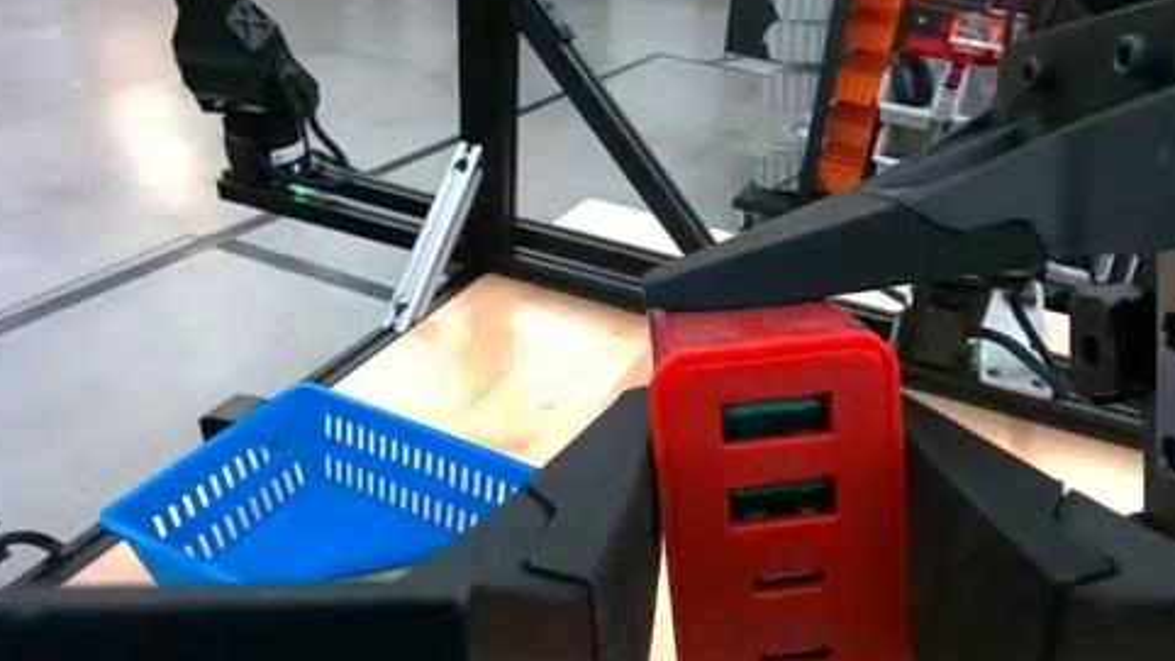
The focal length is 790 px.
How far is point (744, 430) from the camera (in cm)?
8.7
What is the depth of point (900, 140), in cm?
216.8
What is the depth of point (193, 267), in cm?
226.9
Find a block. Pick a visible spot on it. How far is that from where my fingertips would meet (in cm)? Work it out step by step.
Where the fingertips would meet: at (765, 419), depth ≈ 10.9 cm
Block: at (778, 506), depth ≈ 8.9 cm
Ahead = object depth − fingertip depth = 8.9 − 10.9 = -2.0 cm
Right of the fingertips ≈ 0.0 cm
Down from the fingertips ≈ 0.6 cm
Distance = √(ahead² + right² + down²) = √((-2.0)² + 0.0² + 0.6²) = 2.1 cm
